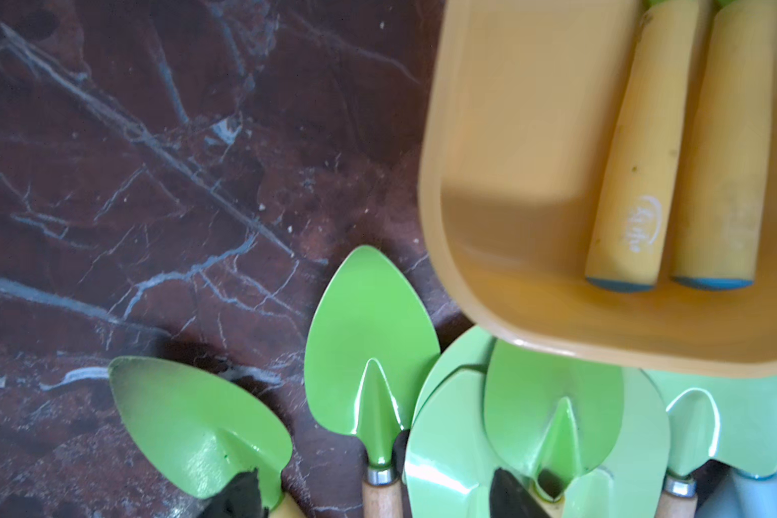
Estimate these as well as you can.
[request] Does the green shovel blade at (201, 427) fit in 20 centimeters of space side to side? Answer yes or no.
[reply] Yes.
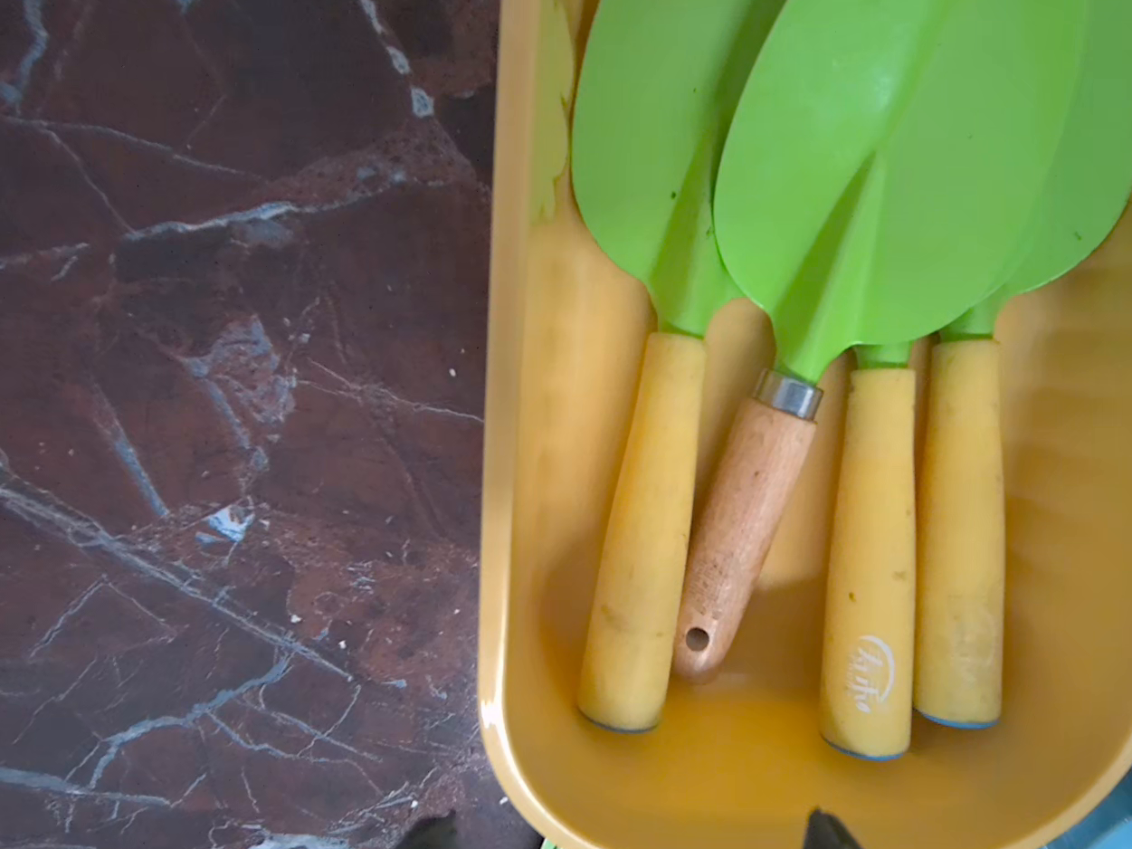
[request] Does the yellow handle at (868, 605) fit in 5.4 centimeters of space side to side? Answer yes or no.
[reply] Yes.
